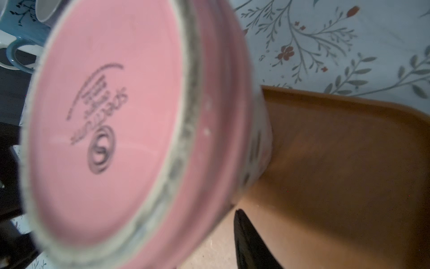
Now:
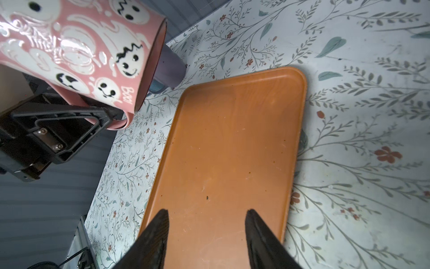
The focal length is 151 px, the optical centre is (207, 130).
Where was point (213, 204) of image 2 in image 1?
out of view
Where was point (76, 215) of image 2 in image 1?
out of view
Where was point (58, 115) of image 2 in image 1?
out of view
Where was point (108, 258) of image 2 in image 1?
out of view
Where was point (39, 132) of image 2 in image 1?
out of view
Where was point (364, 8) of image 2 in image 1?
out of view
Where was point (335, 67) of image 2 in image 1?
out of view
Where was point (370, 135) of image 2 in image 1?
out of view
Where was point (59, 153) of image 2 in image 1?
moved
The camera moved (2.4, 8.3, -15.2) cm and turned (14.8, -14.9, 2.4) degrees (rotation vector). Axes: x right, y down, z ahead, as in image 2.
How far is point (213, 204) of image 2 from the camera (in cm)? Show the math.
Match in image 1: out of view, so can't triangulate
Depth by eye ~ 23.3 cm
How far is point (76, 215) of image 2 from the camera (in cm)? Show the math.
Match in image 1: out of view, so can't triangulate
Depth by eye ~ 64.0 cm
